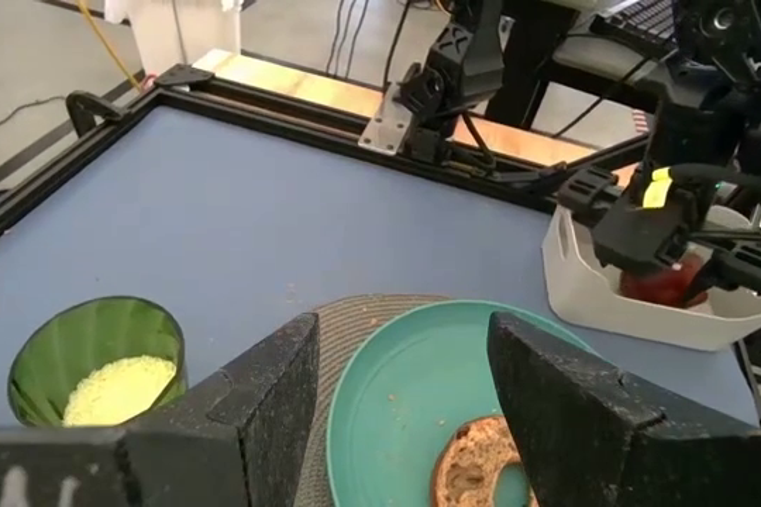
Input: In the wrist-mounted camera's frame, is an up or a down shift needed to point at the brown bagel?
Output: down
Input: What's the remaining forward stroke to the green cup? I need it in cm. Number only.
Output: 16.2
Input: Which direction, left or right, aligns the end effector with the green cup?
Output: left
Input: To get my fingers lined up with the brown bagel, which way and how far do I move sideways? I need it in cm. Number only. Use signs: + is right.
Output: +6.9
